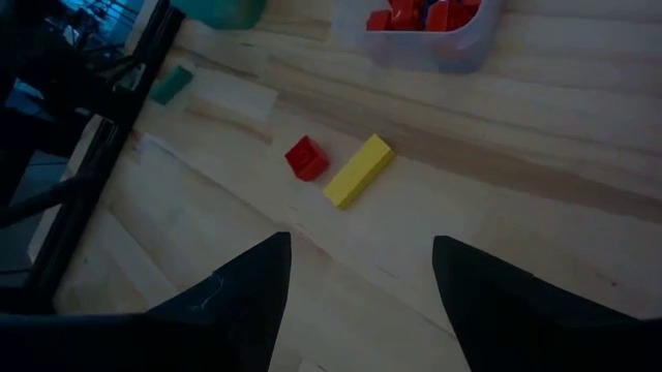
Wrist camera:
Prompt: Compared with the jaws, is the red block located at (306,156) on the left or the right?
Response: The lateral correction needed for the red block located at (306,156) is to the left.

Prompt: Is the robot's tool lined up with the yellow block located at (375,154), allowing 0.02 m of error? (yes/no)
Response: No

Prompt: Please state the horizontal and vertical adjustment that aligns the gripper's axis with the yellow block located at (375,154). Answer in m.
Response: The in-plane displacement from the gripper axis to the yellow block located at (375,154) amounts to 0.026 m right and 0.021 m down.

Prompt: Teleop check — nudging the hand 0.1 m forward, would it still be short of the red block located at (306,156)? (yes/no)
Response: Yes

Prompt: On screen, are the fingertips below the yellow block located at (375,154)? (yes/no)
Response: Yes.

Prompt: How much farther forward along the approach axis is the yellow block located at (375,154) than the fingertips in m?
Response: Moving straight along its axis, the tool tip reaches the level of the yellow block located at (375,154) after 0.195 m.

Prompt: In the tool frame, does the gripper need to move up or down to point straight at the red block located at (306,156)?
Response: In the gripper's frame, pointing straight at the red block located at (306,156) requires the gripper to move down.

